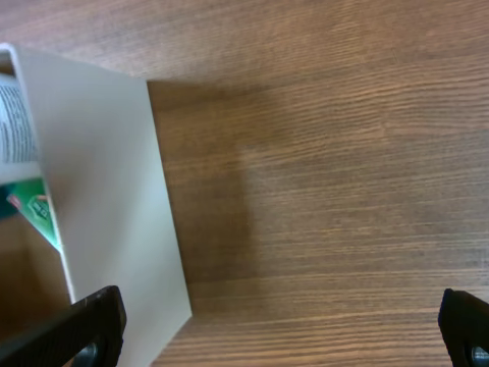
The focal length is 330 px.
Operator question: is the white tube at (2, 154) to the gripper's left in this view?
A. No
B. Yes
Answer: B.
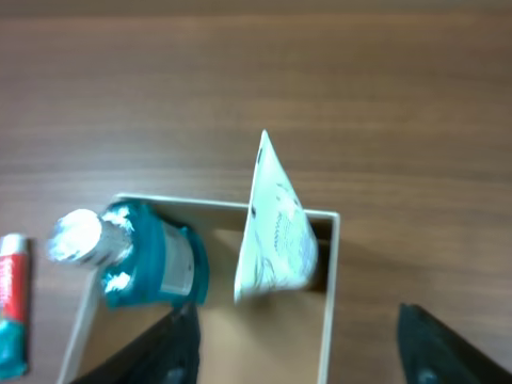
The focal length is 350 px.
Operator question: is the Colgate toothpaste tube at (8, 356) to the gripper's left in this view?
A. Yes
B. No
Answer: A.
